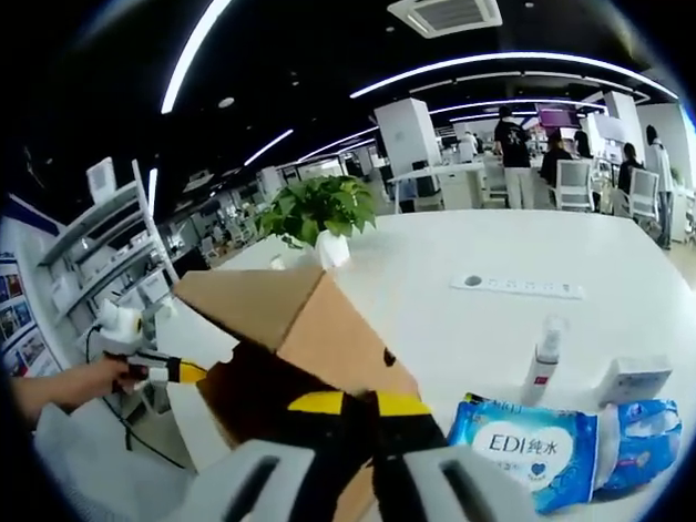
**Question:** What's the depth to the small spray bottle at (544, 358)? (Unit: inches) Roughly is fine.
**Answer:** 6in

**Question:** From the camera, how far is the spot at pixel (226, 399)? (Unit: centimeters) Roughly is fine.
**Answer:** 28cm

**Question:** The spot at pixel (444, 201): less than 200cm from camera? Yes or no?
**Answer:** no

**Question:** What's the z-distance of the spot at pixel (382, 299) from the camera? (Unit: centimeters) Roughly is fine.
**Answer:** 50cm

